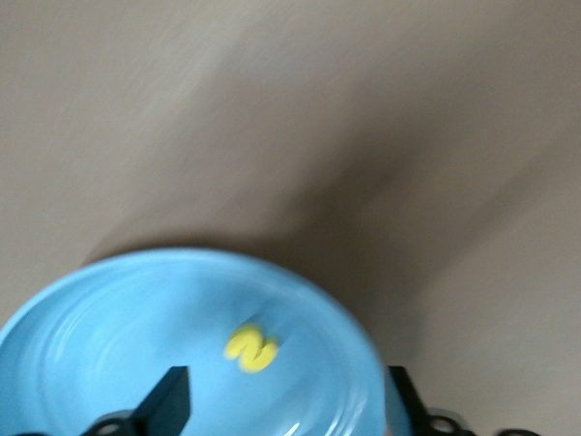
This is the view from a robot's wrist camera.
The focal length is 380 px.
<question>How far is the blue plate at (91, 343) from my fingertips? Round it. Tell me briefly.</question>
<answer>11 centimeters in a straight line.</answer>
